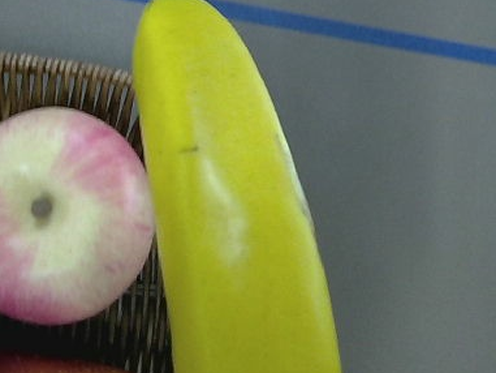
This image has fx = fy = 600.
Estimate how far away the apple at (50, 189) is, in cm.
22.9
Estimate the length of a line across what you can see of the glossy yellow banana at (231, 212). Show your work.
Actual span: about 3.8 cm
Opposite edges: (158, 223), (305, 203)
Span in the image = sqrt((305 - 158)^2 + (223 - 203)^2) = 148 px
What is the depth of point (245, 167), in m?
0.146
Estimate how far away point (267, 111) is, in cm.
16.1
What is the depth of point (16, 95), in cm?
27.7
